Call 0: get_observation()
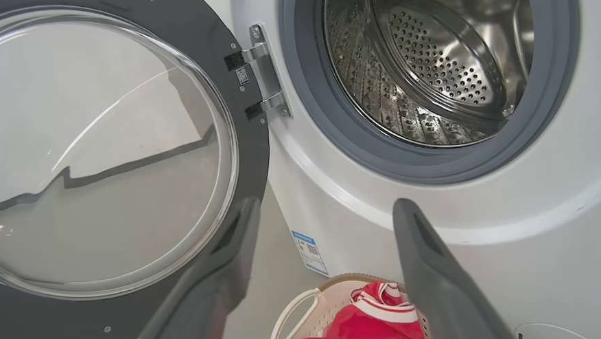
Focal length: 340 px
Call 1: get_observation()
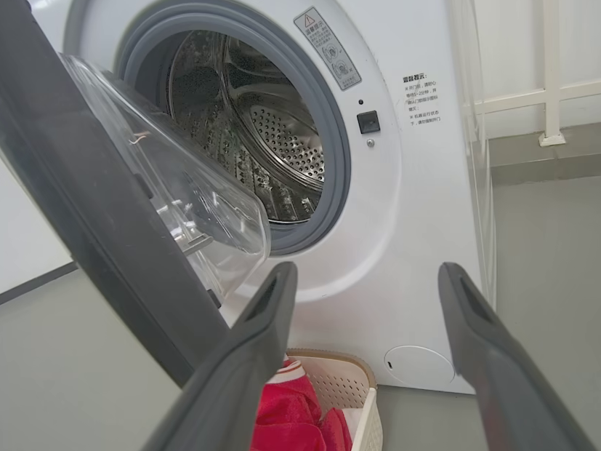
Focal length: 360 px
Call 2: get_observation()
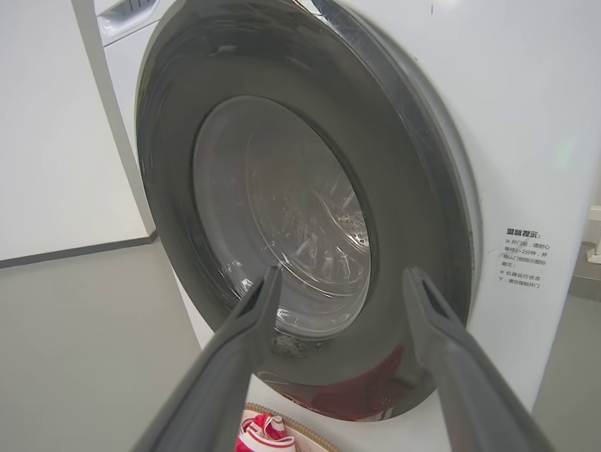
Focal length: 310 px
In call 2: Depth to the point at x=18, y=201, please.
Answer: Roughly 58 in
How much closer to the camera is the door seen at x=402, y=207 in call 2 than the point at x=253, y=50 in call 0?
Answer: 10 in
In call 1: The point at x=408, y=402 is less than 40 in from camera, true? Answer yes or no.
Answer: Yes
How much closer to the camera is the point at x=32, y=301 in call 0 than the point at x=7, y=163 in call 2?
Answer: 42 in
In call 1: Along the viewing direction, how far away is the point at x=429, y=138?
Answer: Roughly 13 in
